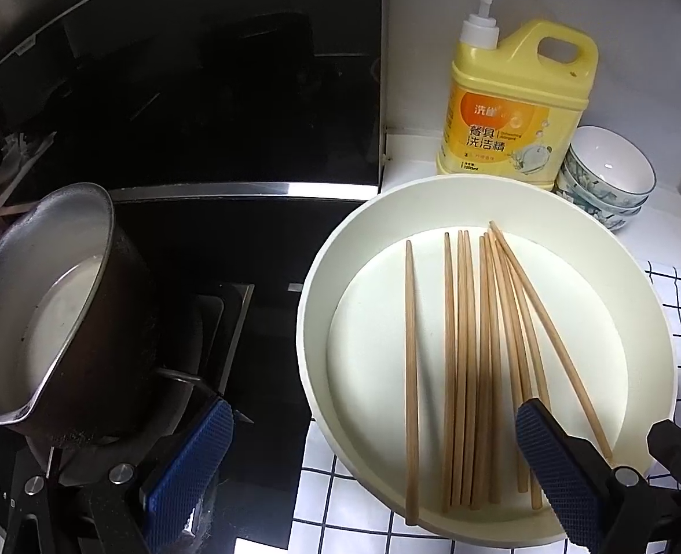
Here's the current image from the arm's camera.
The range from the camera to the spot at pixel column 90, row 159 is 408 mm.
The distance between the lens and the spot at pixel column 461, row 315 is 271 mm.
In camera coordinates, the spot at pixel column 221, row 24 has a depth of 257 mm.
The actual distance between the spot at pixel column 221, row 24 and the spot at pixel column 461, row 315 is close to 341 mm.
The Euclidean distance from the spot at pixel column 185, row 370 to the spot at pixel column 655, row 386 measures 362 mm.
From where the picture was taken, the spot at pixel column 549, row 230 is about 297 mm away.
